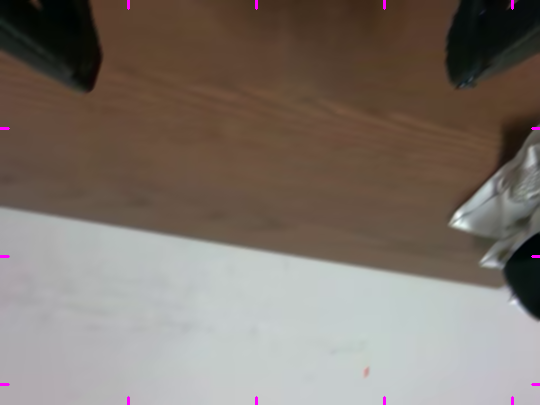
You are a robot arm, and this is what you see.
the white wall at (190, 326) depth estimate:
21 inches.
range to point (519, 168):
12 inches.
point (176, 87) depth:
13 inches.
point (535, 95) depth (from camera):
11 inches.
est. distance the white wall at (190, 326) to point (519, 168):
18 inches.
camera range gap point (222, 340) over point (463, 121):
9 inches.
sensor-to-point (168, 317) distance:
22 inches.
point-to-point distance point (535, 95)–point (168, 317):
20 inches.
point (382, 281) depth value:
24 inches.
